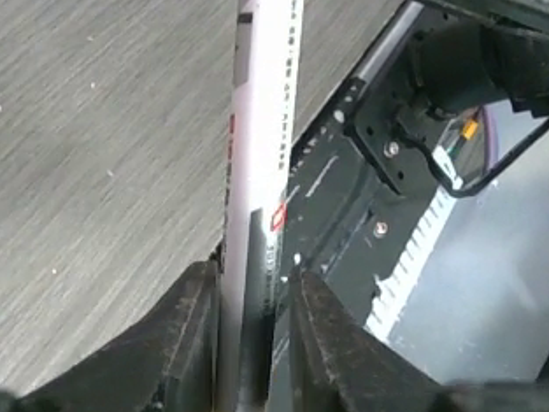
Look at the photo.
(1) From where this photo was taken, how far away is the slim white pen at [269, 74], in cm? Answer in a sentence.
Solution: Measured from the camera, the slim white pen at [269, 74] is 10.8 cm away.
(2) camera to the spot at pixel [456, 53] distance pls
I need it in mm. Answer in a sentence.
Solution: Looking through the camera, the spot at pixel [456, 53] is about 462 mm away.
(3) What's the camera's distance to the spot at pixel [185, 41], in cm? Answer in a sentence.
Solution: From the viewpoint of this photo, the spot at pixel [185, 41] is 37.6 cm away.
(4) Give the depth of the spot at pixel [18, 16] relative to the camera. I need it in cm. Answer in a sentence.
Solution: The camera is separated from the spot at pixel [18, 16] by 31.4 cm.
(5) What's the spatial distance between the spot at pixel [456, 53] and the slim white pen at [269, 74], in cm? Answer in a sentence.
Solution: The segment joining the spot at pixel [456, 53] and the slim white pen at [269, 74] has a length of 38.4 cm.
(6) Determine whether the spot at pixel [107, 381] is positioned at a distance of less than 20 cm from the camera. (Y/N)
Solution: Y
